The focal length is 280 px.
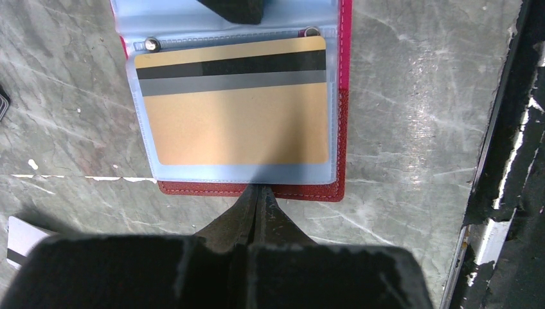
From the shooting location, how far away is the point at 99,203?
18.1 cm

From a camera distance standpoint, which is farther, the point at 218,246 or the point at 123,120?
the point at 123,120

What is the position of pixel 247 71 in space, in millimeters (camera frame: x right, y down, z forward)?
(-10, -36, 116)

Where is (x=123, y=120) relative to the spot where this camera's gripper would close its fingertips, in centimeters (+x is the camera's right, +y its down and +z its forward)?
(-7.5, -3.7, 0.2)

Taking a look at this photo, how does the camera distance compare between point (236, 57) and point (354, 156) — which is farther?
point (354, 156)

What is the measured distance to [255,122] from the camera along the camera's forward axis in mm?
124

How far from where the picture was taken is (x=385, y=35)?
4.41 inches

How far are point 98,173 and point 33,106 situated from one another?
0.051 meters

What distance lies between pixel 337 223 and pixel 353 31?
0.321 ft

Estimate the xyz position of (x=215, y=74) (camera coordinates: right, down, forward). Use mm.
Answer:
(-24, -35, 119)

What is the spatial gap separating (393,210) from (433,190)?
0.021m

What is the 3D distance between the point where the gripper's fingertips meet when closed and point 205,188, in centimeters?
3.2

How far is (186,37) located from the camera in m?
0.119

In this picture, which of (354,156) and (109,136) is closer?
(354,156)

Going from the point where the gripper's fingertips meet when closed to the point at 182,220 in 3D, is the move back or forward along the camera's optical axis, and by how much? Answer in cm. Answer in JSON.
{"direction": "forward", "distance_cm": 2.5}

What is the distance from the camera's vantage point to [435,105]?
0.120m

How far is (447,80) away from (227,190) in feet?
0.388

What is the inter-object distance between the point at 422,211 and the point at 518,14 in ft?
0.301

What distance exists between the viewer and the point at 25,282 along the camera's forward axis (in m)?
0.030

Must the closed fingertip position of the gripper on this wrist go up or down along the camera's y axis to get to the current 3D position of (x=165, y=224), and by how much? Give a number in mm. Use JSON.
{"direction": "down", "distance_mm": 27}

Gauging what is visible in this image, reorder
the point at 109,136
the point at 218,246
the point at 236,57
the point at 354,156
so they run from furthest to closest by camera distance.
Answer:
the point at 109,136, the point at 354,156, the point at 236,57, the point at 218,246

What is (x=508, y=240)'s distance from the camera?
14.1 centimetres

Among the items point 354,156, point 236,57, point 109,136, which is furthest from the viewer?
point 109,136

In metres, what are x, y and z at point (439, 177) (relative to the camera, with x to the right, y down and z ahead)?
(0.081, 0.010, 0.134)

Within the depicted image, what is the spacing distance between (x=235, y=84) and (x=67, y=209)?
0.159 metres

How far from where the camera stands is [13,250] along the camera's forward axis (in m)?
0.201

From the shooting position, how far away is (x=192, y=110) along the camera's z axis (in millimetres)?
127
